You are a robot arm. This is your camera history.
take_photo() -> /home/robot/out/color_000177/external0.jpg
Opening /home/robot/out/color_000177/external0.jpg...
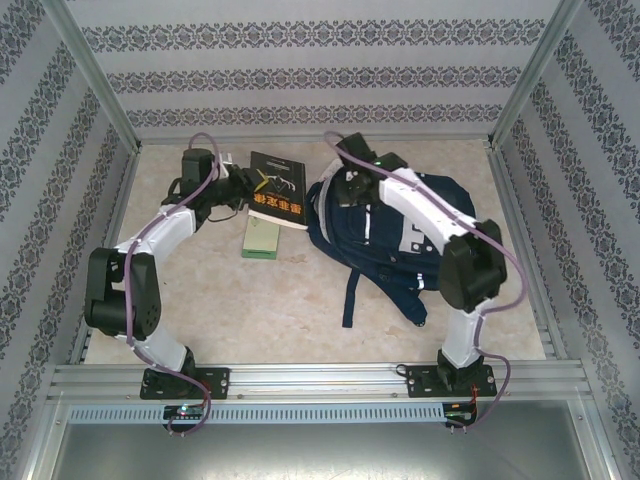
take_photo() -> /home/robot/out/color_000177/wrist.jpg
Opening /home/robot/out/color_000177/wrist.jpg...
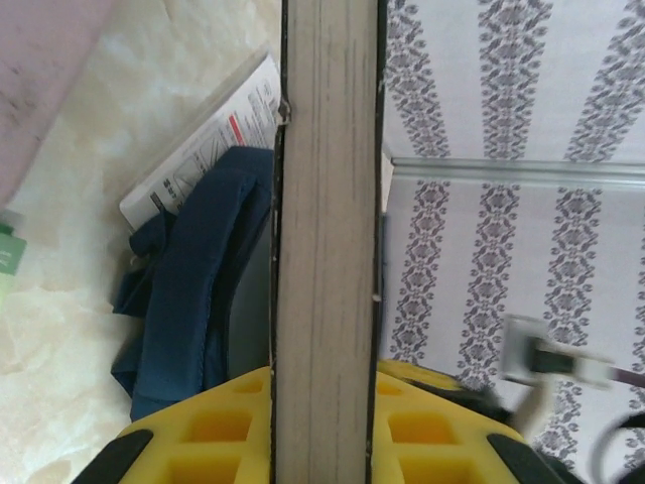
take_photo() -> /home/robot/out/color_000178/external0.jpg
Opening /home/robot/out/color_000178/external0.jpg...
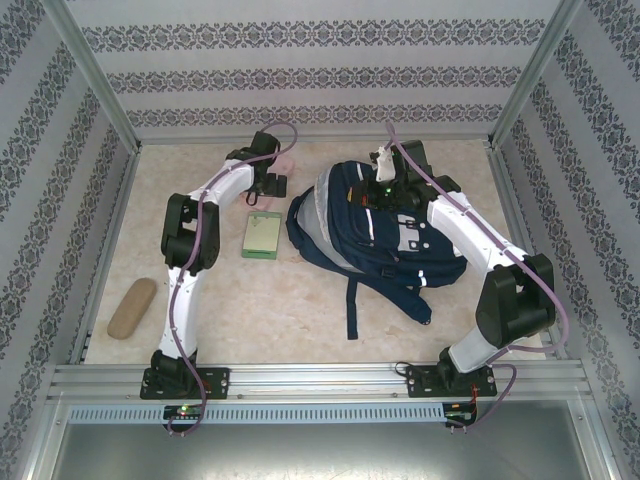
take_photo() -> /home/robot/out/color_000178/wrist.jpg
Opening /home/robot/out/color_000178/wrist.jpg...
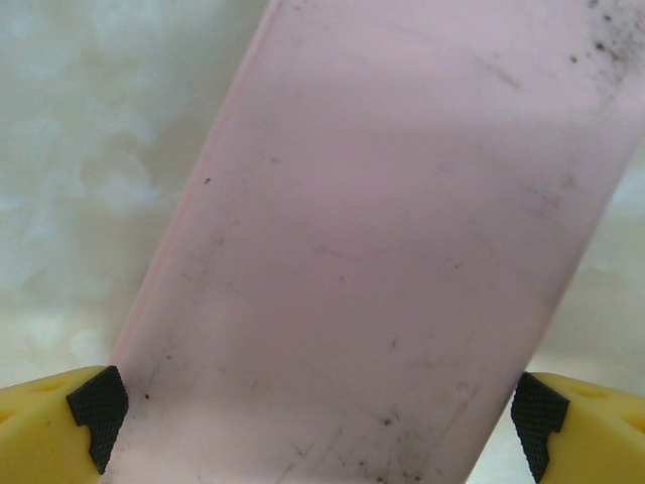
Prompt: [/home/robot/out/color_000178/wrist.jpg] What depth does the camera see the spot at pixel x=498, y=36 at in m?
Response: 0.088 m

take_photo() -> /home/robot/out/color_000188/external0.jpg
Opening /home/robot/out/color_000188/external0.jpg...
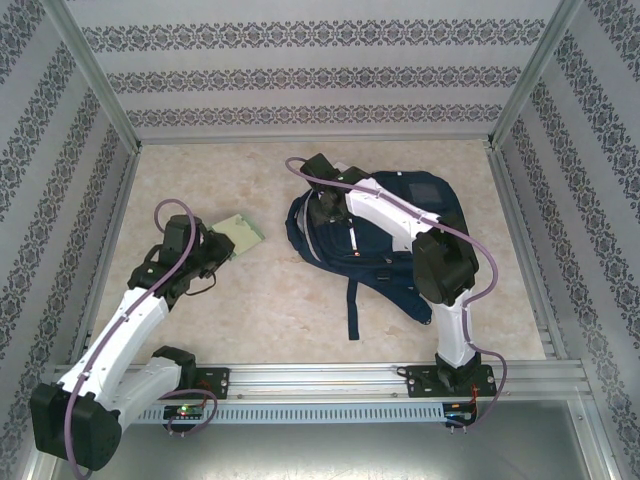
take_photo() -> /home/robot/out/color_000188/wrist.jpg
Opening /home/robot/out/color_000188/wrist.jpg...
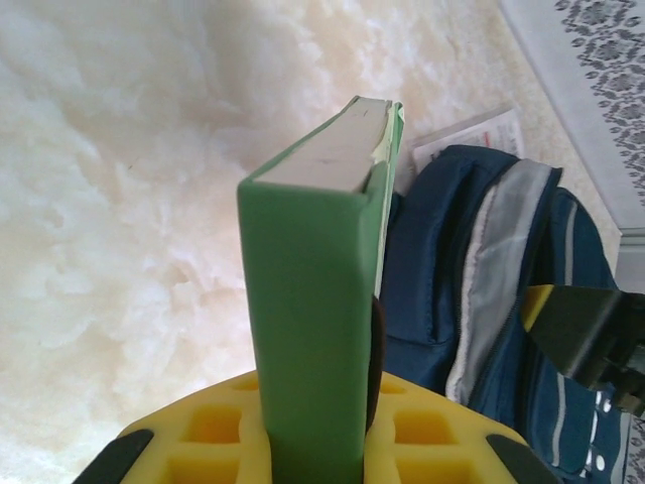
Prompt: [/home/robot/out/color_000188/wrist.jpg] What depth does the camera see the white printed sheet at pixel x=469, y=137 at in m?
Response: 0.409 m

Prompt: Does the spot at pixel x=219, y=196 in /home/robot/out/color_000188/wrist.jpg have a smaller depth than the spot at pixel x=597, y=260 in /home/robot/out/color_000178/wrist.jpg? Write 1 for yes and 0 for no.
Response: 0

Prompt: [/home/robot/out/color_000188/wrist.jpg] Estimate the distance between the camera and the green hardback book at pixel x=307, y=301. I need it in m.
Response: 0.052 m

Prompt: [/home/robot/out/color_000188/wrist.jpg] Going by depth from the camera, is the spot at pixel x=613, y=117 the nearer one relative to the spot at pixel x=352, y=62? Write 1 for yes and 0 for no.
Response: 0

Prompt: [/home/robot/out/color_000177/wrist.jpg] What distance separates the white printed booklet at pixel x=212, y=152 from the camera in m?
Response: 0.314 m

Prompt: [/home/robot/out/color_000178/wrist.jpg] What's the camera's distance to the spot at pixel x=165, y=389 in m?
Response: 0.101 m

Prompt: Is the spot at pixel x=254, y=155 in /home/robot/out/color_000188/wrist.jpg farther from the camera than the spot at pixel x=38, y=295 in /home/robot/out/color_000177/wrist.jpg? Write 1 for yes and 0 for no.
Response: 1

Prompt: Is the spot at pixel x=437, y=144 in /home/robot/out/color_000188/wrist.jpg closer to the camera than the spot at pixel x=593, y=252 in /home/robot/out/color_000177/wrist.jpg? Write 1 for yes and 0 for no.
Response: 1

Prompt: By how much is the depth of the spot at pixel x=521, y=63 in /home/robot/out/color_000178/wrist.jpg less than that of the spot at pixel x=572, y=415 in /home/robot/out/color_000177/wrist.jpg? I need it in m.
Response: 0.573 m

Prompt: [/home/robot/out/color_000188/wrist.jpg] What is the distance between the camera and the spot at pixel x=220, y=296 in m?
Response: 0.241 m

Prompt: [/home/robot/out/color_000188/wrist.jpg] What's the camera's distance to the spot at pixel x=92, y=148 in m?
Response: 0.198 m

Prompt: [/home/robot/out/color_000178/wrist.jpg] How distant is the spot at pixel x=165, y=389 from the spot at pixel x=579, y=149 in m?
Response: 0.115 m

